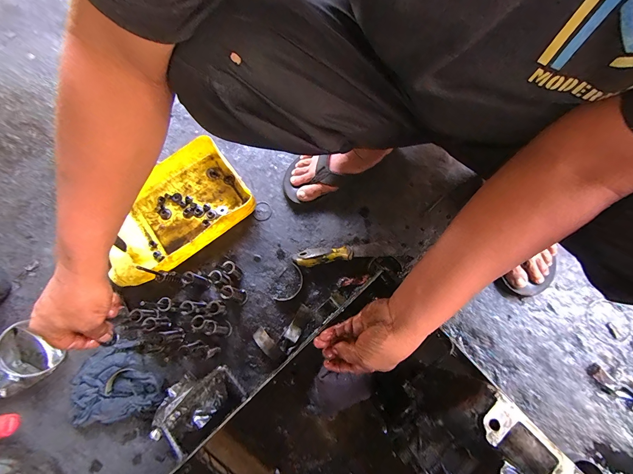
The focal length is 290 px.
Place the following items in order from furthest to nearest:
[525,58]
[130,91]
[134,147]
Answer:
1. [134,147]
2. [130,91]
3. [525,58]

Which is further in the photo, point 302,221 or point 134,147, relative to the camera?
point 302,221

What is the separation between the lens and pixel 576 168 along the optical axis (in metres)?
0.242

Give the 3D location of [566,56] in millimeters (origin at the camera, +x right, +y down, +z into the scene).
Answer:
(170, -123, 196)

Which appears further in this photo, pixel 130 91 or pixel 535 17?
pixel 130 91

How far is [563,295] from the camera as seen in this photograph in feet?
1.727

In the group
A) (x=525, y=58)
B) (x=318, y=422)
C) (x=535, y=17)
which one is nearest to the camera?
(x=535, y=17)

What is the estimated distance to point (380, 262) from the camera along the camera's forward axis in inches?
21.53

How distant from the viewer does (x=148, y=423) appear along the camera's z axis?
0.499m

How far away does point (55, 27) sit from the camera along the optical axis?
74.2 centimetres

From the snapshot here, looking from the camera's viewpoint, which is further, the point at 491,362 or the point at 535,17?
the point at 491,362

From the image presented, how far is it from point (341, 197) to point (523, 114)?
1.126 feet

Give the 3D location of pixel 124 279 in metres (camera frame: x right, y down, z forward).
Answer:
(-0.327, 0.073, 0.494)

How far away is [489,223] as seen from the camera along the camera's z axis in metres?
0.279

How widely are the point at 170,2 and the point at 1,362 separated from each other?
1.967ft

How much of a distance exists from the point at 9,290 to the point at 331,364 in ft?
2.052

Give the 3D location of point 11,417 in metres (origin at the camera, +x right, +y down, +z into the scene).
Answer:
(-0.476, 0.282, 0.453)

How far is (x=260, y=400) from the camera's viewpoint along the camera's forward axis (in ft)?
1.567

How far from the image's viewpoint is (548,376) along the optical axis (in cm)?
49.3

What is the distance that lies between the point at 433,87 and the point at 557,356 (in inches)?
20.37

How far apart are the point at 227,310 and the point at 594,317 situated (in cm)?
66.3

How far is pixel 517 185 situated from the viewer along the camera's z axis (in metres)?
0.269

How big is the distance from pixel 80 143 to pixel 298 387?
441 mm
